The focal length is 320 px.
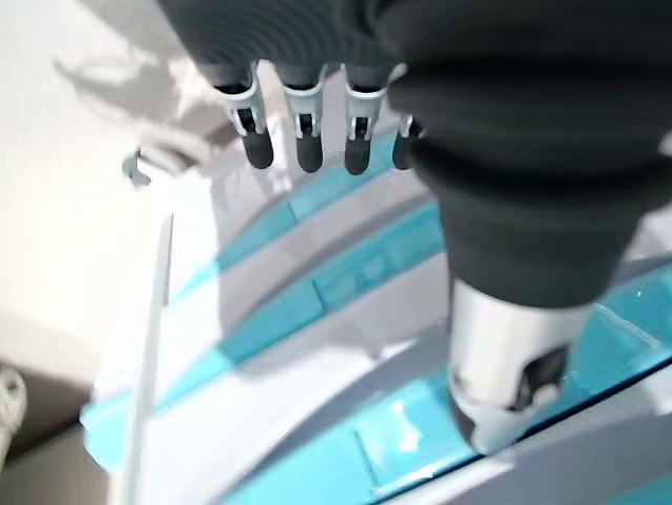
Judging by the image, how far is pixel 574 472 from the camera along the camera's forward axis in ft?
0.34

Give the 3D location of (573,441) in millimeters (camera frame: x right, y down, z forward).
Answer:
(82, 65, 110)

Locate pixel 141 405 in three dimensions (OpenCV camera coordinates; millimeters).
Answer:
(-142, 112, 230)

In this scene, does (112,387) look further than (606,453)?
Yes

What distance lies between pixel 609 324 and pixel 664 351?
18 millimetres

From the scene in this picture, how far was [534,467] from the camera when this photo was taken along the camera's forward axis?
109 millimetres

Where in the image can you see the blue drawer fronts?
[347, 274]

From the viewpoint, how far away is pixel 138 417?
223 millimetres

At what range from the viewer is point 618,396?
11.3cm

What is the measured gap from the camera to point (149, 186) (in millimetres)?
506

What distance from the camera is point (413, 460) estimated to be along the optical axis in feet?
0.41

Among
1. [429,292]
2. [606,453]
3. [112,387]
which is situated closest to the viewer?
[606,453]

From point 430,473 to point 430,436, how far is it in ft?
0.04

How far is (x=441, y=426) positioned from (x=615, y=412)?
0.06 metres

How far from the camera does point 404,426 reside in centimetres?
13.2

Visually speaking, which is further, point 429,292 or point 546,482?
point 429,292

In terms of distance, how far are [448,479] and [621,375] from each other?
7.3 centimetres

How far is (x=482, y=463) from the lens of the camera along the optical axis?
0.12 meters
